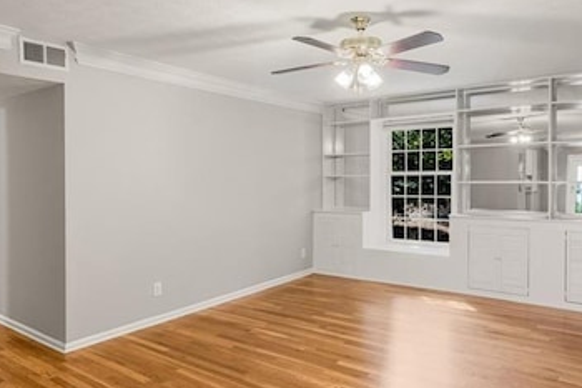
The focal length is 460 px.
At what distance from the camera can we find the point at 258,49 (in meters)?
3.77

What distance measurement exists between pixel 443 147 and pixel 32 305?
486 centimetres

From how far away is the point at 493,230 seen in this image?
529cm

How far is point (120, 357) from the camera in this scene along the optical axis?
3750 millimetres

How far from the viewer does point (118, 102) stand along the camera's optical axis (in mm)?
4162

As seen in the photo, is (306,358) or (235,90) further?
(235,90)

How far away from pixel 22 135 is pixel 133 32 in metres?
1.67

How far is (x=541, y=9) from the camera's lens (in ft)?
9.30

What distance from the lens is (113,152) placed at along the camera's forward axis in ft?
13.6

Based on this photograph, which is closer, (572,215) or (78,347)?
(78,347)

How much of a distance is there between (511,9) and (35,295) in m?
4.40

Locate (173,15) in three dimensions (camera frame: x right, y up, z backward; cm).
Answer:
(-77, 119, -300)

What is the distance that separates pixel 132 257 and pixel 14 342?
1156 mm

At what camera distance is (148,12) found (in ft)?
9.69

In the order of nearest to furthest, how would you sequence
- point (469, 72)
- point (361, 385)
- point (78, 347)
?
point (361, 385) < point (78, 347) < point (469, 72)

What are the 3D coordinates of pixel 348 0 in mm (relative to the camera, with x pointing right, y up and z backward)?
(350, 1168, -2691)

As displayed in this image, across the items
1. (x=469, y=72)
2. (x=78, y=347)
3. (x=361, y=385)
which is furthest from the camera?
(x=469, y=72)

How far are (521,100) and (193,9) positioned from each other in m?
4.40

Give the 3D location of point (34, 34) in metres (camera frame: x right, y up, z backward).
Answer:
(-1.92, 1.21, -3.44)

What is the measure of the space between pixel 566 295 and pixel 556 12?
322cm

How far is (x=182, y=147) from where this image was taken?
4752mm

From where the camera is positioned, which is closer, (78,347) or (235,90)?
(78,347)

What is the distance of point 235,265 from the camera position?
17.9ft
